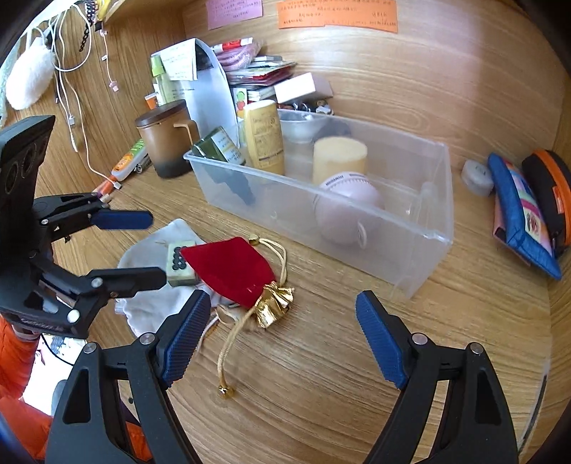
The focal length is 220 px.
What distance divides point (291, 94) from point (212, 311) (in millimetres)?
323

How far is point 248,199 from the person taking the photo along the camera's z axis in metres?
0.205

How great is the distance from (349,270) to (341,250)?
0.022 m

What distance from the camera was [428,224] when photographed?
0.196 m

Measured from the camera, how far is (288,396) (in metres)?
0.124

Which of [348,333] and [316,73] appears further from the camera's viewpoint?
[316,73]

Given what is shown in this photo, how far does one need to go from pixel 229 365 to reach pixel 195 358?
2.9 cm

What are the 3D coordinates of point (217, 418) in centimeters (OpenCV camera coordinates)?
(-4.6, 13.0, 11.4)

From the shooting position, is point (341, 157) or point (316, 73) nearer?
point (341, 157)

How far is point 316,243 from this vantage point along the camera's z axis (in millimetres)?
194

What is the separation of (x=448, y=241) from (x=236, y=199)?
190 mm

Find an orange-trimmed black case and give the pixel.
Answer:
[550,193]

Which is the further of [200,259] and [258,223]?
[258,223]

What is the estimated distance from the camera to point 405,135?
0.207 meters

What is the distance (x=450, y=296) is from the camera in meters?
0.154

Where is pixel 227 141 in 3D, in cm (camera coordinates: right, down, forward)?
(-5.6, -9.8, 20.5)

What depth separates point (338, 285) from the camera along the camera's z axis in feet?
0.590

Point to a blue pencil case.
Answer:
(518,214)

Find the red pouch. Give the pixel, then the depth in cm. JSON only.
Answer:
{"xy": [228, 270], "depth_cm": 16.0}

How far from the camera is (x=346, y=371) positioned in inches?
5.21
